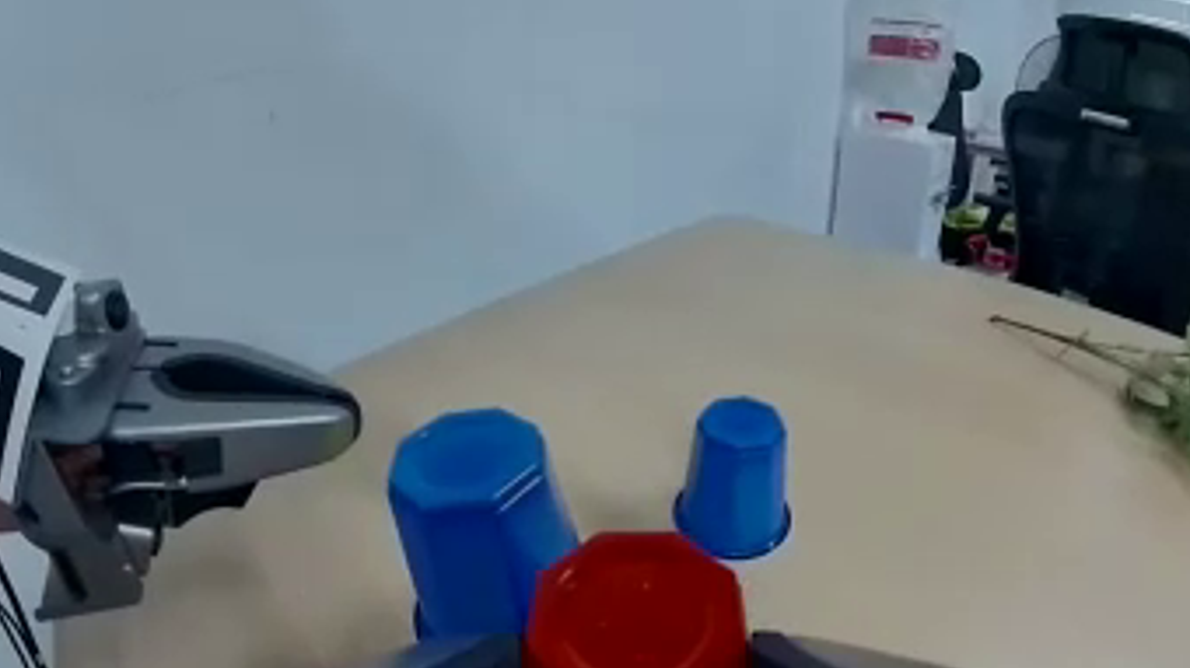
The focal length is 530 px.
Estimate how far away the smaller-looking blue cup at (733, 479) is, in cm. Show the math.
Physical size: about 5.7 cm
Edge pixels: (684, 479), (785, 479)
Size in pixels = 785 - 684 = 101 px
Distance from the camera = focal length * physical size / size in pixels = 530 * 5.7 / 101 = 29.9 cm
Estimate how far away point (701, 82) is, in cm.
94.0
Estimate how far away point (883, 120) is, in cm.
134.1
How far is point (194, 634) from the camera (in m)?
0.247
